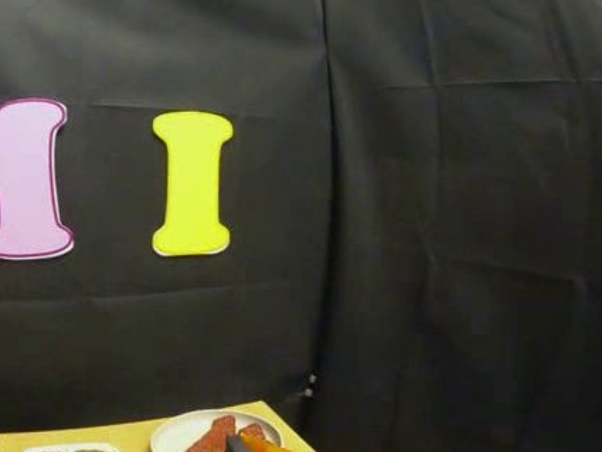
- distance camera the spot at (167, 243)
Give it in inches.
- 33.1 inches.
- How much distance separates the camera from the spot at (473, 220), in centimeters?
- 92.1 centimeters.
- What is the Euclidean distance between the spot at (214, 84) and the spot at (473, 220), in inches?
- 24.7 inches.
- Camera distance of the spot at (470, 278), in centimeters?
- 91.8 centimeters.
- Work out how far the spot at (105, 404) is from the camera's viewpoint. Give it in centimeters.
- 77.1 centimeters.
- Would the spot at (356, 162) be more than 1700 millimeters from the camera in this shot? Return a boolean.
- False
